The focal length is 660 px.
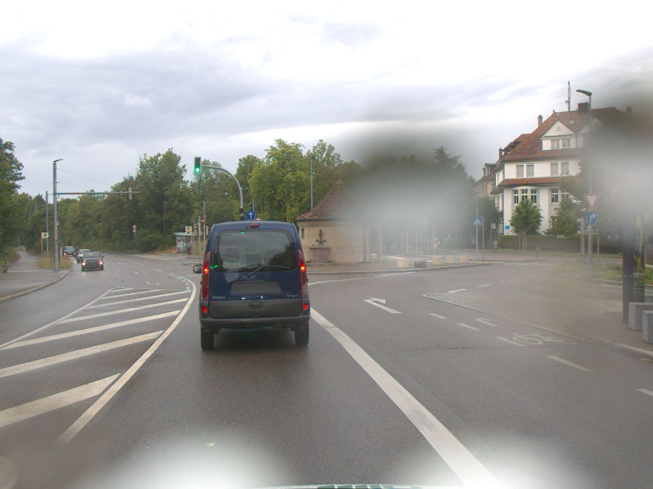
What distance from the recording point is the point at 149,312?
16225mm

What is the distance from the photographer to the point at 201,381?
7.50 meters

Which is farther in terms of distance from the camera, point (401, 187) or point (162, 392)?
point (401, 187)

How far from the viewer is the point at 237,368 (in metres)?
8.53

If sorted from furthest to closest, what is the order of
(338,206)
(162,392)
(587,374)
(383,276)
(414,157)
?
(414,157) > (338,206) > (383,276) > (587,374) > (162,392)

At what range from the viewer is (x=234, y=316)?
893cm

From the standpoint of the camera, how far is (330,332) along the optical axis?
36.7 ft

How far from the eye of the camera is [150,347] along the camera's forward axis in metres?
10.1

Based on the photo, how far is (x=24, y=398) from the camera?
6948mm

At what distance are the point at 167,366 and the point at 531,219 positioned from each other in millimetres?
70070

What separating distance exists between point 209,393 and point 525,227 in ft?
230

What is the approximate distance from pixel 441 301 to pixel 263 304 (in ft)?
32.6

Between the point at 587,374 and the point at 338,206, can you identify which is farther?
the point at 338,206

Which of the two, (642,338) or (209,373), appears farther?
(642,338)

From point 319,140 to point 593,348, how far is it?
66646 millimetres

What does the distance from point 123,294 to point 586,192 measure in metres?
20.5

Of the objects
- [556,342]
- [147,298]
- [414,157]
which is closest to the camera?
[556,342]

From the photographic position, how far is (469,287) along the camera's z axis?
79.1 ft

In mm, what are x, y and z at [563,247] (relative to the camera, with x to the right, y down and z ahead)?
(27539, 298, 76422)

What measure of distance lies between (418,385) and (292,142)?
224ft

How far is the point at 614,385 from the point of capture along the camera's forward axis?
7.29 m

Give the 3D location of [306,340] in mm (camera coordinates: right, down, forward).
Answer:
(-288, 1307, 9404)

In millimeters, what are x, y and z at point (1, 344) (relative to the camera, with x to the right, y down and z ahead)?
(-5476, 1612, 11186)
